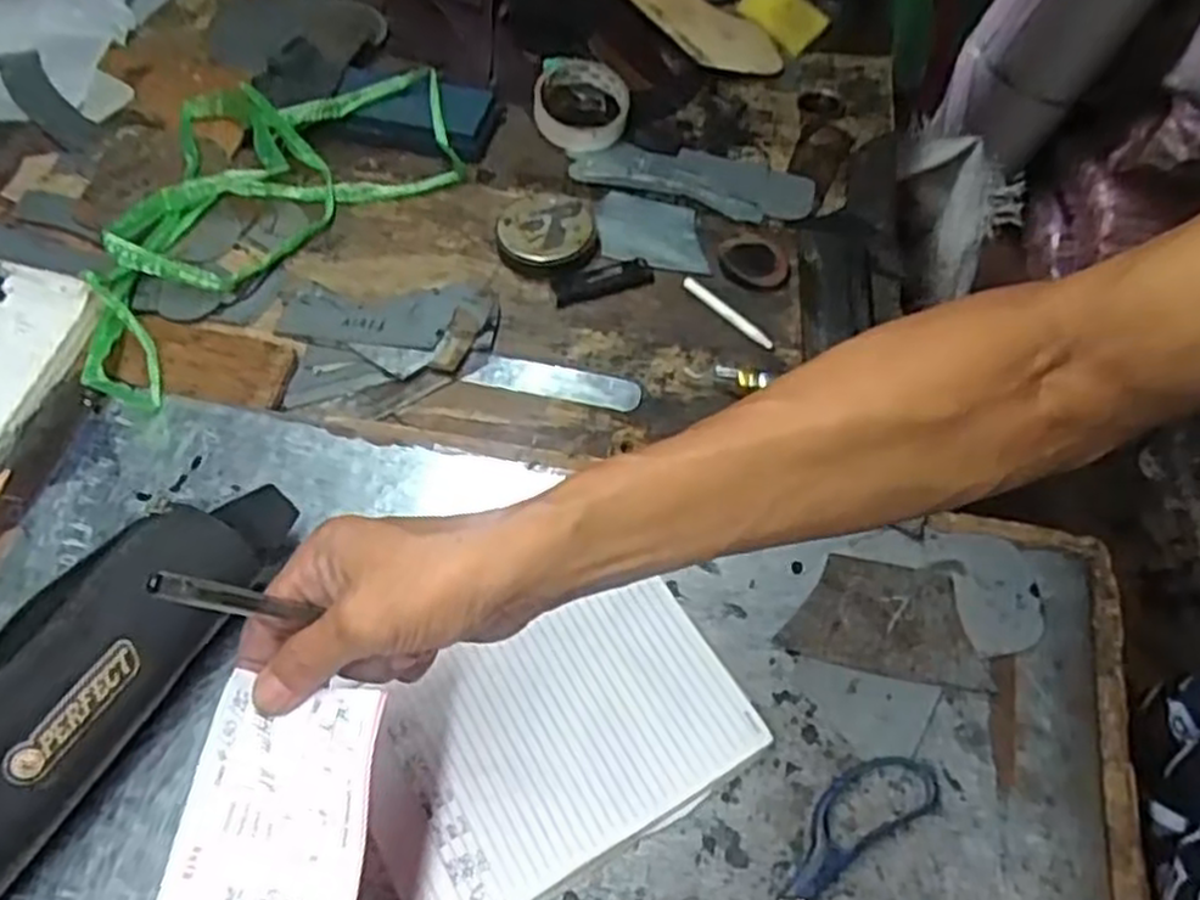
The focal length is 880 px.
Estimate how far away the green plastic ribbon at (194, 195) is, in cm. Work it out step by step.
Edges: (82, 368), (442, 98)
True size ≈ 35.5 cm
Size in the image = √((442 − 82)² + (368 − 98)²) = 450 px
Depth = focal length × true size ÷ size in the image = 880 × 35.5 ÷ 450 = 69.4 cm
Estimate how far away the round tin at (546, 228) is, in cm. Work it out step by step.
Edges: (495, 233), (598, 233)
True size ≈ 8.1 cm
Size in the image = 598 − 495 = 103 px
Depth = focal length × true size ÷ size in the image = 880 × 8.1 ÷ 103 = 69.2 cm
